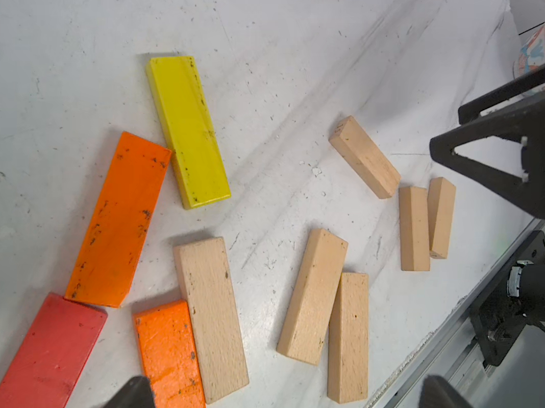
### right shift needed to reach the red block at 42,371? Write 1 for yes and 0 for no.
0

### Depth to the red block at 42,371, please. Measure in mm. Tell me briefly.
Looks like 162 millimeters.

